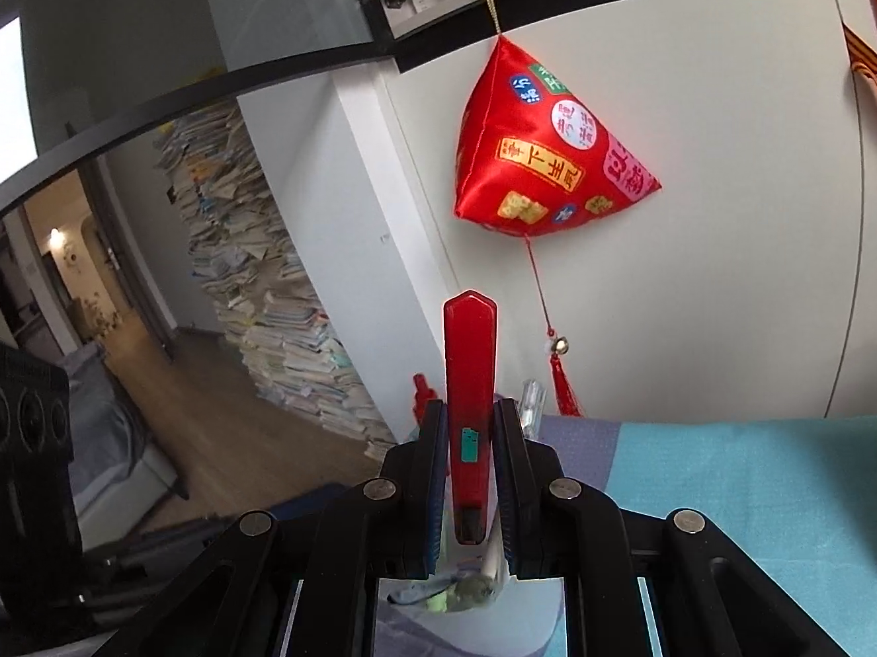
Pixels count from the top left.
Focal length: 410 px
How far is the red utility knife located at (469, 317) from me, looking through this camera?
[A] 0.050 m
[B] 0.103 m
[C] 0.024 m
[D] 0.012 m
B
Estimate the red utility knife located at (469, 317)'s real width, not how big it looks in the image.
0.012 m.
